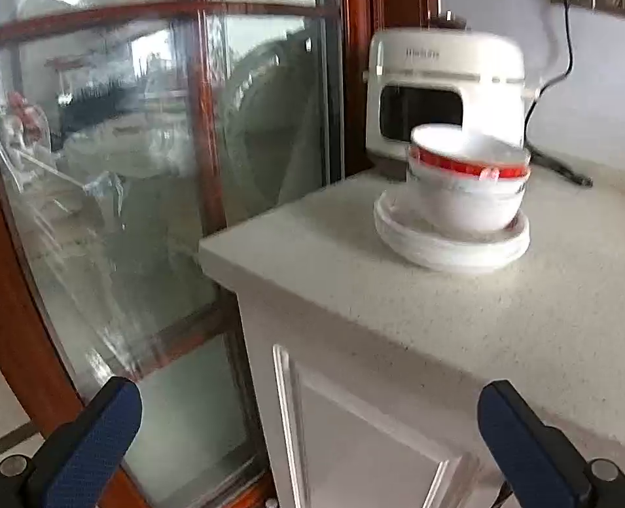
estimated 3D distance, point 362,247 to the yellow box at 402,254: not in this picture
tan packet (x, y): not in frame
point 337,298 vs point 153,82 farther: point 153,82
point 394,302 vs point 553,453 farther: point 394,302
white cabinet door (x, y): 368,474
